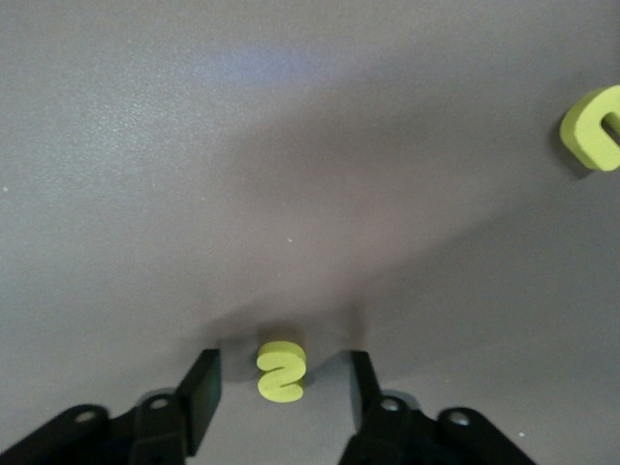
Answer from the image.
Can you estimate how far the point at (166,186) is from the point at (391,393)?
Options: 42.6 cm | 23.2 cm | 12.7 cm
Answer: 12.7 cm
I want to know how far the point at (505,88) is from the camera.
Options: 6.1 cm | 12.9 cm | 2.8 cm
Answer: 12.9 cm
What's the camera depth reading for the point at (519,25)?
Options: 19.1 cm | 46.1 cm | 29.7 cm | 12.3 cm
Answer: 12.3 cm
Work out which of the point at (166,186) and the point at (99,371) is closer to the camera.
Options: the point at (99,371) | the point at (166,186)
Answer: the point at (166,186)
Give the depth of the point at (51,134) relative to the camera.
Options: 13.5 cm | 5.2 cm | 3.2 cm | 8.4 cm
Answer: 13.5 cm
